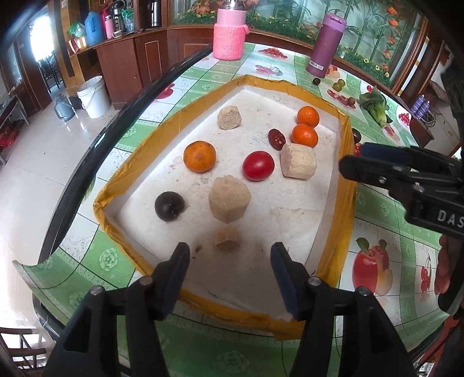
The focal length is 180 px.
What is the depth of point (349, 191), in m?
0.140
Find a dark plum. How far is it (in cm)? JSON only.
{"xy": [169, 206], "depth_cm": 14.1}
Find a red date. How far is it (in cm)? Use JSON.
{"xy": [276, 139], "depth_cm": 19.9}
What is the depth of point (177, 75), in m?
0.280
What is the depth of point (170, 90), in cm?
25.3
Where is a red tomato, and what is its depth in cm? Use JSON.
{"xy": [258, 166], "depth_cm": 16.5}
